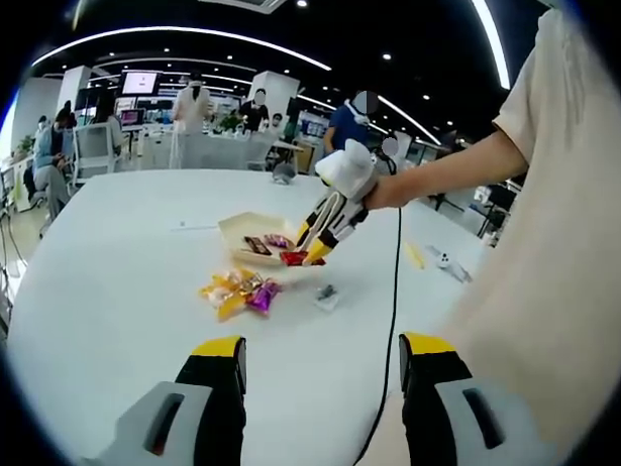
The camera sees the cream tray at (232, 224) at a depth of 20.6 inches.
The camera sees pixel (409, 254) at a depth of 26.9 inches.
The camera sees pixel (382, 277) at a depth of 20.2 inches.
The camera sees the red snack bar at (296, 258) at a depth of 14.5 inches.
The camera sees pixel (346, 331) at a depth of 13.2 inches.
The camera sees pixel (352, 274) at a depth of 19.4 inches.
